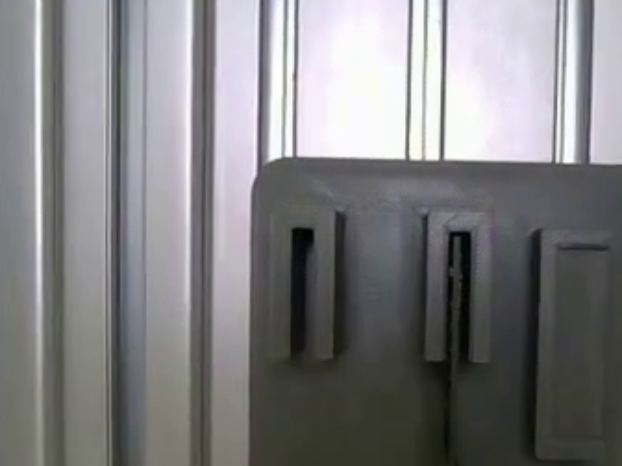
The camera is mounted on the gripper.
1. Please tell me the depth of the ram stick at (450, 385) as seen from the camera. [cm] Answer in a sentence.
It's about 18.2 centimeters away.
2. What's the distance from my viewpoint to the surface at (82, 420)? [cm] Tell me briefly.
Looks like 20.2 centimeters.
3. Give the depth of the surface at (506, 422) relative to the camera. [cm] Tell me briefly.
18.2 centimeters.
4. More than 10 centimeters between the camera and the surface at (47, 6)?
Yep.
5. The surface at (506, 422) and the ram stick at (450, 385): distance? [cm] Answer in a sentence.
I get 1.8 centimeters.
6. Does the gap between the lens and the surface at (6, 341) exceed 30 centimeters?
Nope.
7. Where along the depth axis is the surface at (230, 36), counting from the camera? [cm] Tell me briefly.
Around 20.5 centimeters.
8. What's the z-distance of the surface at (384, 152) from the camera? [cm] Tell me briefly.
19.8 centimeters.
